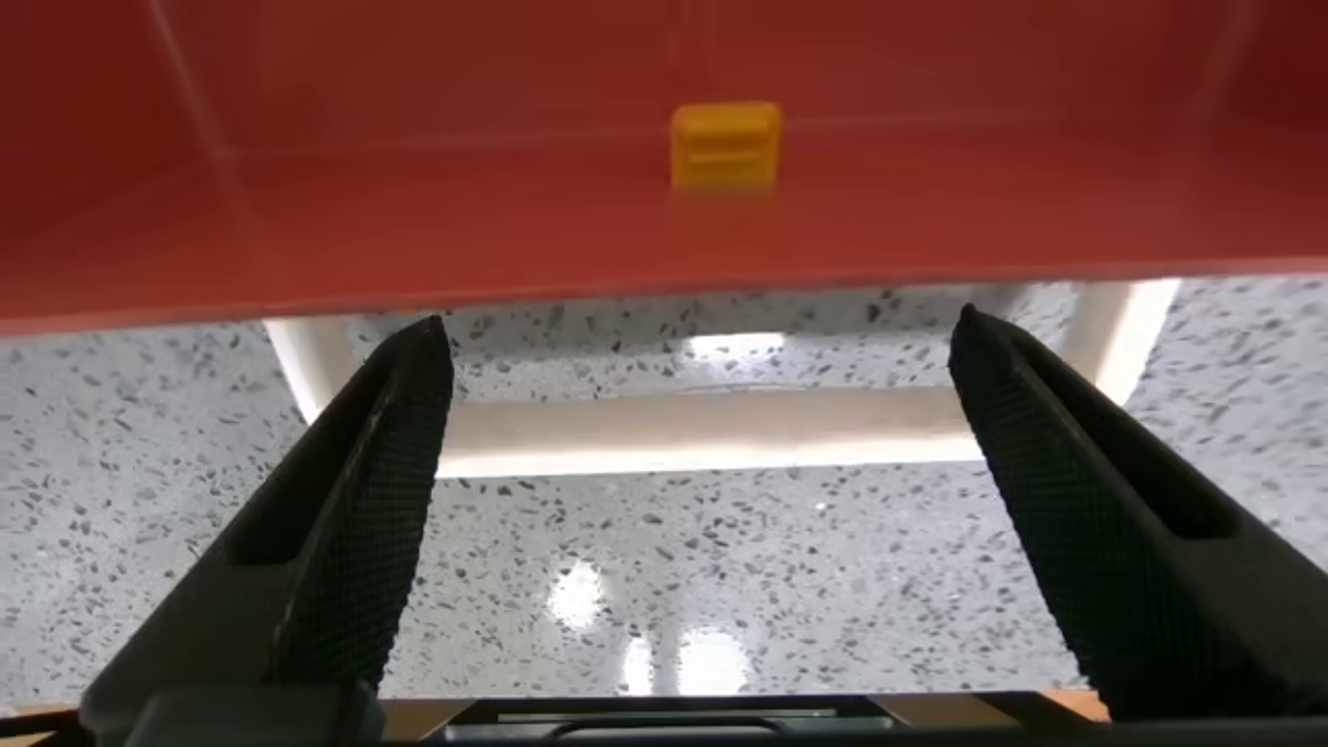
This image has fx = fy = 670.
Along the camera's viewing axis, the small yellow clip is 9 cm out.
